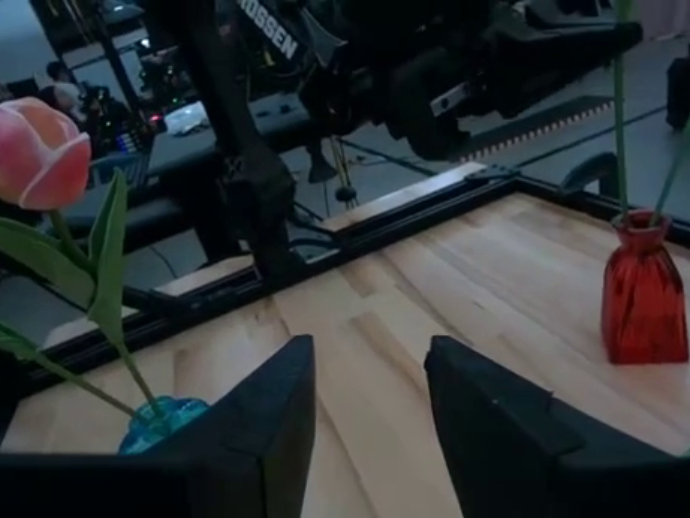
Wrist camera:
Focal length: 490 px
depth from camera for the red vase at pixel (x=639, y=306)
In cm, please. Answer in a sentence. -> The camera is separated from the red vase at pixel (x=639, y=306) by 35.3 cm.
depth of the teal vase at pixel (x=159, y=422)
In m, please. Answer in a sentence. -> The camera is separated from the teal vase at pixel (x=159, y=422) by 0.329 m.
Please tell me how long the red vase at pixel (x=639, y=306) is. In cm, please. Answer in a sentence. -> Lengthwise, the red vase at pixel (x=639, y=306) comes in at around 11.5 cm.
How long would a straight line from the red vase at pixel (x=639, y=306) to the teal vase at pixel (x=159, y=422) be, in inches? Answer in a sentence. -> A string stretched from the red vase at pixel (x=639, y=306) to the teal vase at pixel (x=159, y=422) would measure 13.8 in.
